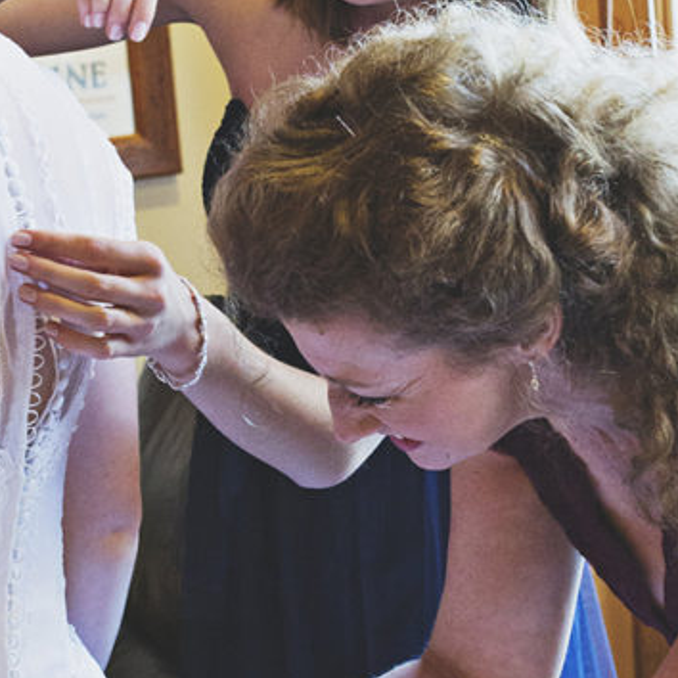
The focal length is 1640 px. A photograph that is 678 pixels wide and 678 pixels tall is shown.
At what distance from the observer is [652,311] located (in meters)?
1.01

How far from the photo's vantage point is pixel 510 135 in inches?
40.0

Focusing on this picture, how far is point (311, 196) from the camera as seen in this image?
40.4 inches

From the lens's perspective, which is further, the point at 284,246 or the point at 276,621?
the point at 276,621

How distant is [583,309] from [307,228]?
18cm

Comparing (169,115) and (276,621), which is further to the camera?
(169,115)

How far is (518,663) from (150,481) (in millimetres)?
1531

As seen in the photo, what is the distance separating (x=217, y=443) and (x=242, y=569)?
14 cm

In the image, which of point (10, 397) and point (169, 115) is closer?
point (10, 397)

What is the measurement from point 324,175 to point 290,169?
0.10 feet

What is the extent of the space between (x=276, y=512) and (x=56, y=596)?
20.3 inches

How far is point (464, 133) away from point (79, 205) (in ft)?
1.10

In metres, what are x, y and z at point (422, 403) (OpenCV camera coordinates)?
(0.05, 0.04, 1.08)

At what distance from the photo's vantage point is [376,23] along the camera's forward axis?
1686 millimetres

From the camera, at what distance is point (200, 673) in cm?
178

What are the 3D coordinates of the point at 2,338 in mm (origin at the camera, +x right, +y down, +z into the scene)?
(-232, -1, 1124)

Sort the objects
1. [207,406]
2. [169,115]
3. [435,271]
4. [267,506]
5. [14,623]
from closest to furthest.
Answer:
[435,271] < [14,623] < [207,406] < [267,506] < [169,115]

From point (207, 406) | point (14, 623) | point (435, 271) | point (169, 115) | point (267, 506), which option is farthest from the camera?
point (169, 115)

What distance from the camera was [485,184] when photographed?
3.25 ft

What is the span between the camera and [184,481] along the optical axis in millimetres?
2721

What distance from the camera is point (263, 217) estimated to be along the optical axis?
1.05 m

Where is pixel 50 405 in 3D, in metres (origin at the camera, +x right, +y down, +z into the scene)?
(-0.21, 0.05, 1.19)

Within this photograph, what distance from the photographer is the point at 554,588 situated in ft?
4.35
